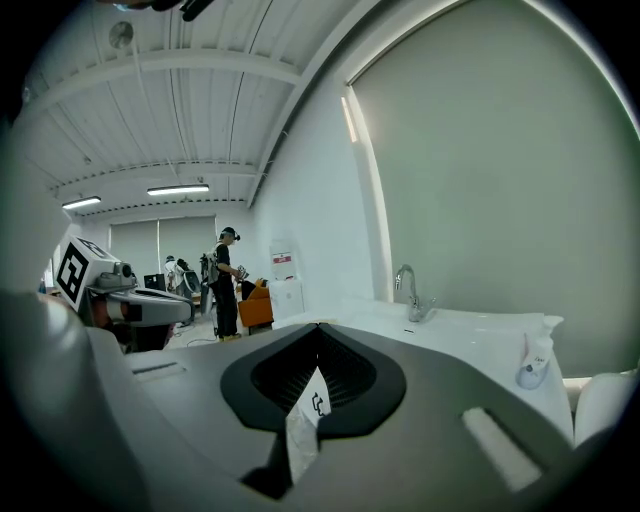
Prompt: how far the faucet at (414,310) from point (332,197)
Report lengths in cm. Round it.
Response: about 87 centimeters

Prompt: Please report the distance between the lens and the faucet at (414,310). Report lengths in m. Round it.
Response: about 0.54 meters

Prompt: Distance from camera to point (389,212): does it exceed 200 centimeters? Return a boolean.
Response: false

